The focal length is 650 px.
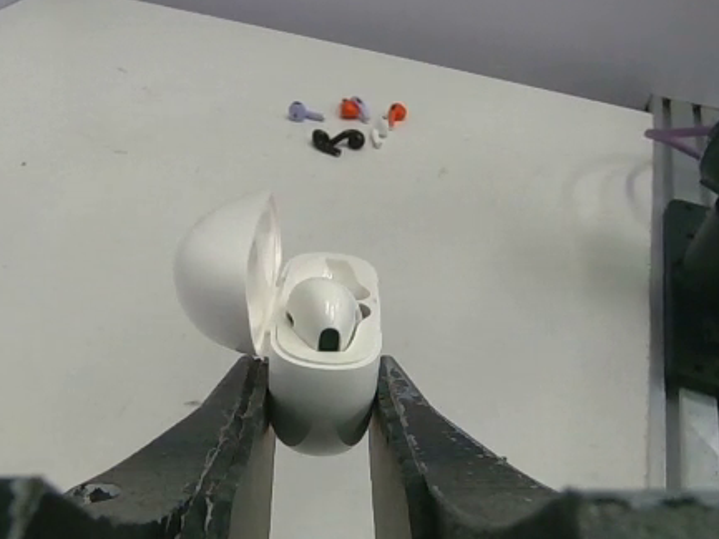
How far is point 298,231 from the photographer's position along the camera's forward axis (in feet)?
1.528

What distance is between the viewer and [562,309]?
0.432 m

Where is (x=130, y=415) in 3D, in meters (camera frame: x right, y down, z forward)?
(-0.121, 0.077, 0.335)

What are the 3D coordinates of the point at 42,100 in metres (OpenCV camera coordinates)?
(-0.284, -0.152, 0.571)

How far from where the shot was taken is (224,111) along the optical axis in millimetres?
583

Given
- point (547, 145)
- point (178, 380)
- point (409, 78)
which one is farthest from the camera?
point (409, 78)

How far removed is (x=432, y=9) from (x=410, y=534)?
0.718 m

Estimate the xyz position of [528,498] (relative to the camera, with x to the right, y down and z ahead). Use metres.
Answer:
(0.019, 0.025, 0.071)

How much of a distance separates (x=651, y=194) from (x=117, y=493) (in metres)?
0.553

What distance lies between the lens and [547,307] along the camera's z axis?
432 millimetres

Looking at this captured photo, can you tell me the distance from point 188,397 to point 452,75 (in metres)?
0.468

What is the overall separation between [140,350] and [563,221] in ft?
1.066

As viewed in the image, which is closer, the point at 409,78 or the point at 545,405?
the point at 545,405

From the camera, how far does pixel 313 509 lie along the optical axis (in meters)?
0.306

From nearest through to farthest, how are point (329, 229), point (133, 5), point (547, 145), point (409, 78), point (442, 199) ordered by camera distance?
point (329, 229), point (442, 199), point (547, 145), point (409, 78), point (133, 5)

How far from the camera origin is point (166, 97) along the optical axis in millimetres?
595

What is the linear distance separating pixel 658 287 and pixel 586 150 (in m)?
0.180

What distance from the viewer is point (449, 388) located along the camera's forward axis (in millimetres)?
372

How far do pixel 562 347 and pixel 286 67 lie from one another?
1.353 feet

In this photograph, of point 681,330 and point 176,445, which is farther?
point 681,330

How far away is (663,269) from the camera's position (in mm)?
474

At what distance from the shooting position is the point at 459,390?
0.372m

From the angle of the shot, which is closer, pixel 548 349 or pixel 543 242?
pixel 548 349
